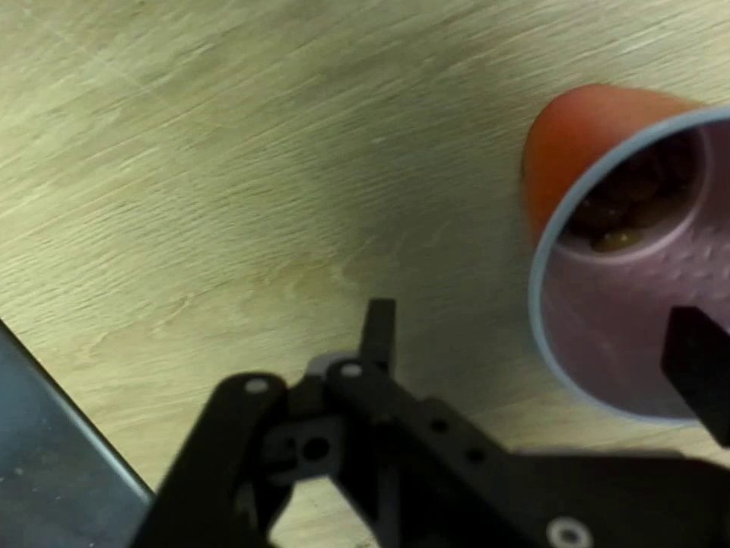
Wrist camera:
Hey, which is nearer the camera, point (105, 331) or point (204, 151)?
point (204, 151)
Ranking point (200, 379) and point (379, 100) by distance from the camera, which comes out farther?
point (200, 379)
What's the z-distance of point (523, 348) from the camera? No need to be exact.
0.30 metres
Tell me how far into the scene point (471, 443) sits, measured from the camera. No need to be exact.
0.09 metres
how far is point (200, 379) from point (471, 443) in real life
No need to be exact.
0.27 metres
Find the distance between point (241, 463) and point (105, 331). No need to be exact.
0.26 metres
